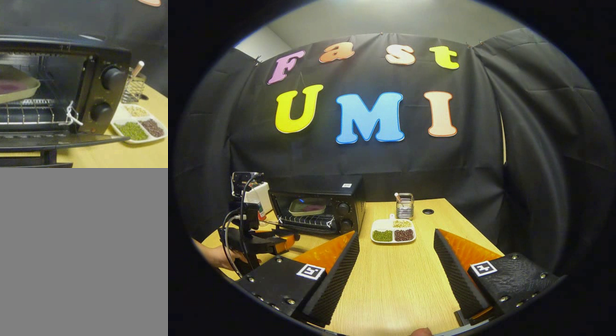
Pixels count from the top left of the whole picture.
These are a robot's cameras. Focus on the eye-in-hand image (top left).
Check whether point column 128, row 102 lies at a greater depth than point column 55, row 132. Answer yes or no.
Yes
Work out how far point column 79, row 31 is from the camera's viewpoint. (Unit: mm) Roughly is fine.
631 mm from the camera.
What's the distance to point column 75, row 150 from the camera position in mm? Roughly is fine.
Roughly 328 mm.
